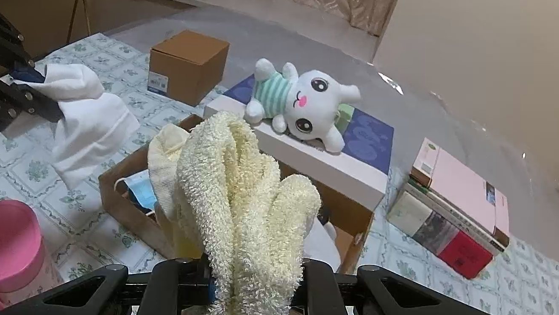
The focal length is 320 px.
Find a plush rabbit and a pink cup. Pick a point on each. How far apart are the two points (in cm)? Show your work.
Plush rabbit: at (301, 103), depth ≈ 51.0 cm
Pink cup: at (5, 261), depth ≈ 20.7 cm
Offset across the image ≈ 35.4 cm
Depth offset = 51.0 − 20.7 = 30.3 cm
Straight-line distance = √(offset across the image² + depth offset²) = √(35.4² + 30.3²) = 46.6 cm
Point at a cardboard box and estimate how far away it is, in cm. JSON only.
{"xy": [189, 63], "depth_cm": 60.5}
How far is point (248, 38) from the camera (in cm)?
103.5
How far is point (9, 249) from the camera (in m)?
0.216
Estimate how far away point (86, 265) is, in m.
0.359
